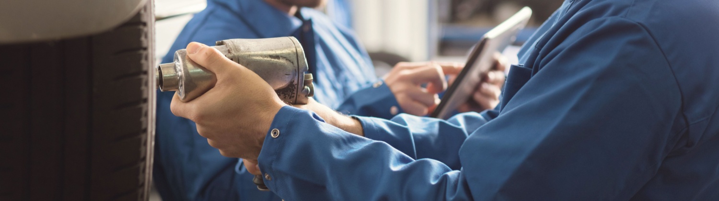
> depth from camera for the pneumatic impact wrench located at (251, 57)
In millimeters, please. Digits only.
839
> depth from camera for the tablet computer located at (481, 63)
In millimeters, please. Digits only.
1245
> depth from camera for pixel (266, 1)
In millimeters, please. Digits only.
1425
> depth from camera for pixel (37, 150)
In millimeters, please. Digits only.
824
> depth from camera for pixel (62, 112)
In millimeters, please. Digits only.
817
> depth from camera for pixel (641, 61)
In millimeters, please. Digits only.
724
